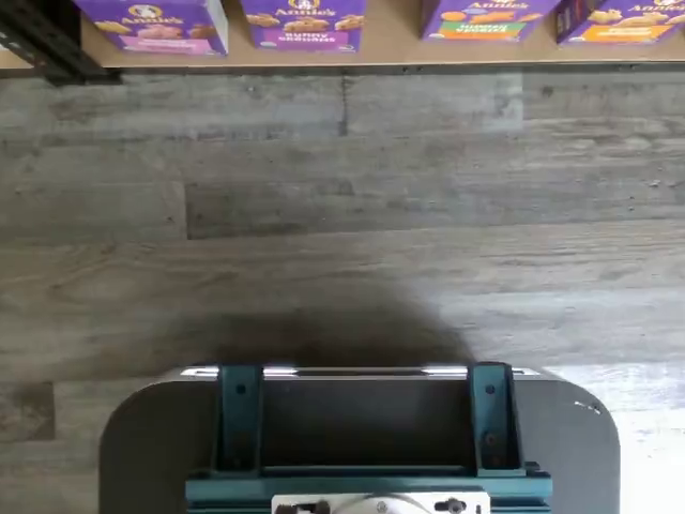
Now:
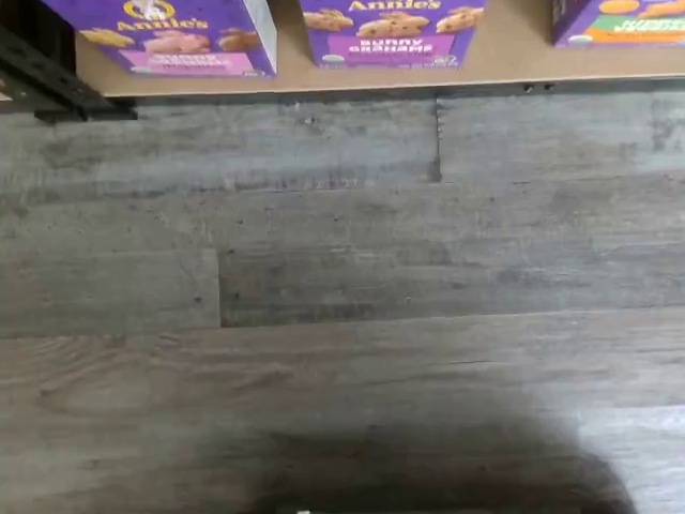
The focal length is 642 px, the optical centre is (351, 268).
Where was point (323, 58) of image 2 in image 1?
[261, 44]
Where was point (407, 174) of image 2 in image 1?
[323, 129]
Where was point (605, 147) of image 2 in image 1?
[462, 113]
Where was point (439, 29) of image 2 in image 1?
[337, 28]
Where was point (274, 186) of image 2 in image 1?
[226, 137]
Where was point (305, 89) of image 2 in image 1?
[248, 65]
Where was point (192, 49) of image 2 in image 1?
[170, 36]
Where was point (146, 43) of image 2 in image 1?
[139, 31]
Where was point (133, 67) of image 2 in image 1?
[125, 47]
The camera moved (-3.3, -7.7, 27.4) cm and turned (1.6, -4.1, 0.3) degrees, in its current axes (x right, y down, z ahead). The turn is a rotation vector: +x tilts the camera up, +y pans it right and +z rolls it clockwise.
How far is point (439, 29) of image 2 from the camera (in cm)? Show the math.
Match in image 1: (337, 28)
Lens distortion: small
Without the rotation = (337, 28) rotated by (-1.6, 4.1, -0.3) degrees = (382, 48)
Shift in x = 382 - 439 = -57 px
Pixels from centre = 382 - 351 = 31 px
Depth = (focal length * move right - pixels from centre * move ahead) / shift = (642 * (-3.3) - 31 * 27.4) / (-57) = (-2118.6 - 849.4) / (-57) = -2968 / (-57) = 52.1 cm
